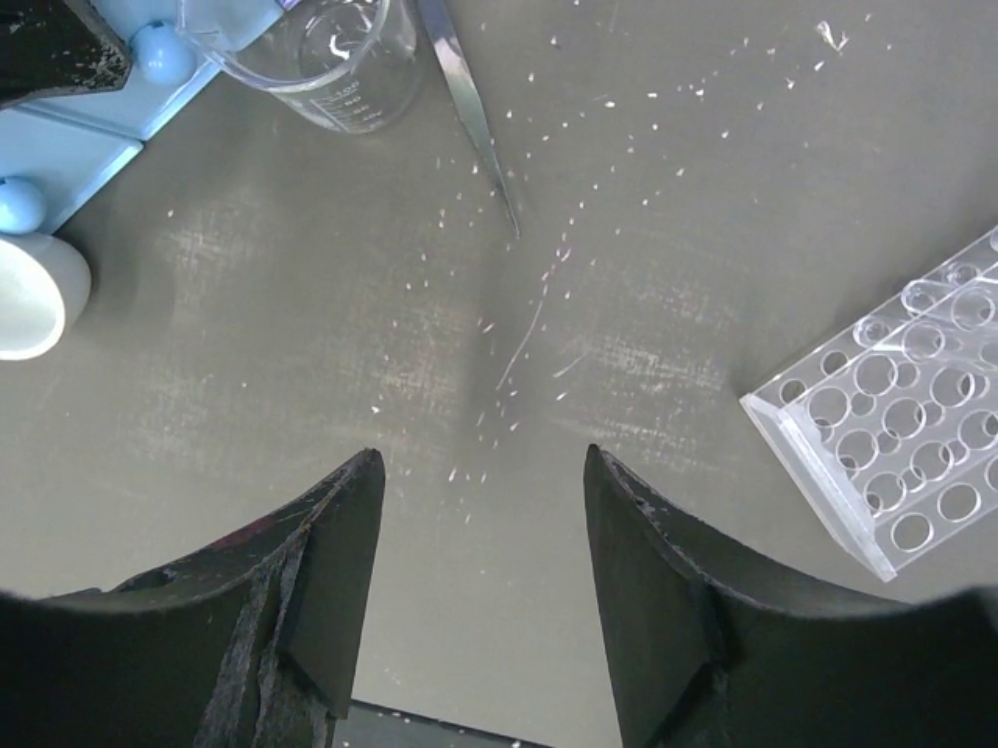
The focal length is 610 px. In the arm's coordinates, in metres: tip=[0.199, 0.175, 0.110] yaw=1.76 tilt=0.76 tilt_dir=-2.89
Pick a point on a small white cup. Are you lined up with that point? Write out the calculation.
Small white cup: pixel (31, 296)
Going straight down, the gripper lands at: (500, 400)
Gap right in the image ≈ -0.164 m
Gap up in the image ≈ 0.040 m
Image right, in the arm's axes = (cos(yaw), sin(yaw)) = (cos(1.76), sin(1.76)) = (-0.188, 0.982)
Image up, in the arm's axes = (-sin(yaw), cos(yaw)) = (-0.982, -0.188)
Move = gap right * image right + gap up * image up = -0.164 * (-0.188, 0.982) + 0.040 * (-0.982, -0.188) = (-0.008, -0.169) m
Goal = tip + move = (0.199, 0.175) + (-0.008, -0.169) = (0.191, 0.006) m
Length of the move = sqrt((-0.008)^2 + (-0.169)^2) = 0.169 m
Lined up (within 0.02 m)? 0.169 >= 0.02, so no
